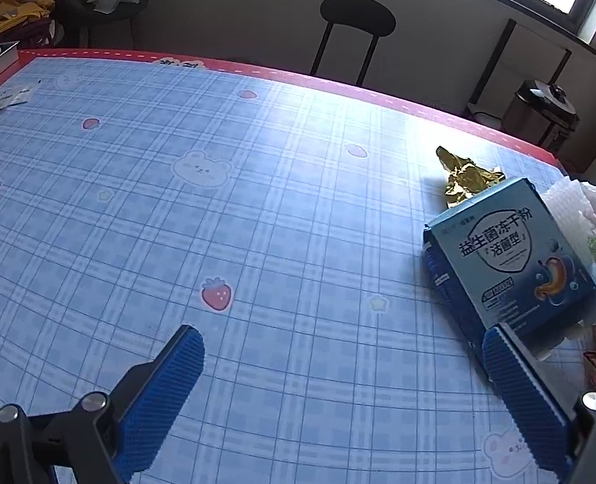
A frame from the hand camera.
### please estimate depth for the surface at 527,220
approximately 10.8 inches

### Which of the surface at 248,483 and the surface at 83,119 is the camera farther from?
the surface at 83,119

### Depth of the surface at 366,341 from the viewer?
approximately 10.7 inches

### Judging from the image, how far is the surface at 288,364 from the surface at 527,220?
approximately 9.7 inches

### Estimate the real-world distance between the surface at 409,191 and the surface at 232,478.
approximately 13.5 inches

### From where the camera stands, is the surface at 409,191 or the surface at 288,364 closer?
the surface at 288,364

